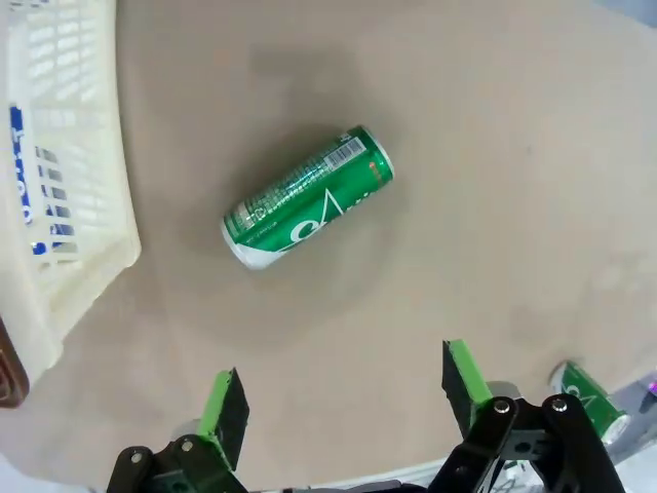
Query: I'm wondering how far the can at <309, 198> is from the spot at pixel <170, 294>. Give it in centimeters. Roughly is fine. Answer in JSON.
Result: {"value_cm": 16}
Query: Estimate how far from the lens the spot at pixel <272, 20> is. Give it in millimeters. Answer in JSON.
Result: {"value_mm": 257}
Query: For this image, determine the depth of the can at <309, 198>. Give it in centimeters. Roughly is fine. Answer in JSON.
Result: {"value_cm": 26}
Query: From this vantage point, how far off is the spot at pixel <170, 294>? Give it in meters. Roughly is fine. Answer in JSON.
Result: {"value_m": 0.32}
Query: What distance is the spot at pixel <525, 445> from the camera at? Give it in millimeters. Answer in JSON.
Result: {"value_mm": 86}
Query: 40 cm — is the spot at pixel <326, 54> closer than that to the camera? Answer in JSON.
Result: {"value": true}
